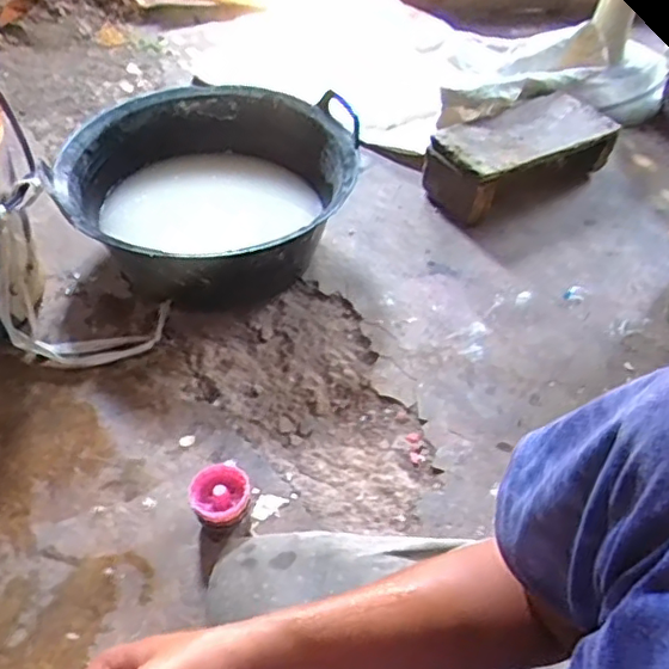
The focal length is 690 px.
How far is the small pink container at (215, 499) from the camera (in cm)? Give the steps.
Endpoints: (219, 463), (219, 528)
Physical span ~ 7.3 cm
Apparent span = 528 - 463 = 65 px
Depth = focal length * physical span / apparent span = 690 * 7.3 / 65 = 77.5 cm
